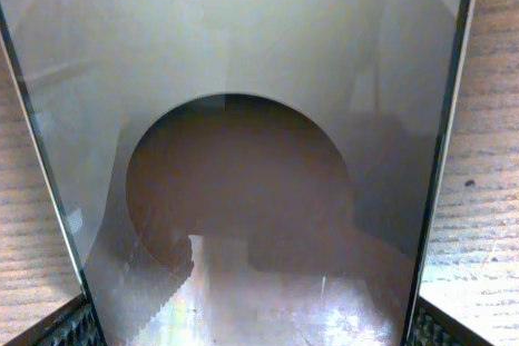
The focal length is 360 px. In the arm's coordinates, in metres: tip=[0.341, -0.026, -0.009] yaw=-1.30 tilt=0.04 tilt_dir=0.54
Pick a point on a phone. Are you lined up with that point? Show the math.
Phone: at (257, 154)
Going straight down, the gripper lands at: (256, 314)
Gap right in the picture: about 0.001 m
Gap up in the picture: about 0.048 m
Picture right, in the arm's axes = (cos(yaw), sin(yaw)) = (cos(-1.30), sin(-1.30)) = (0.267, -0.964)
Picture up, in the arm's axes = (-sin(yaw), cos(yaw)) = (0.964, 0.267)
Move = gap right * picture right + gap up * picture up = 0.001 * (0.267, -0.964) + 0.048 * (0.964, 0.267) = (0.047, 0.012) m
New position = tip + move = (0.341, -0.026) + (0.047, 0.012) = (0.388, -0.014) m
Distance to move = sqrt(0.047^2 + 0.012^2) = 0.049 m
Lined up (within 0.02 m)? 0.049 >= 0.02, so no
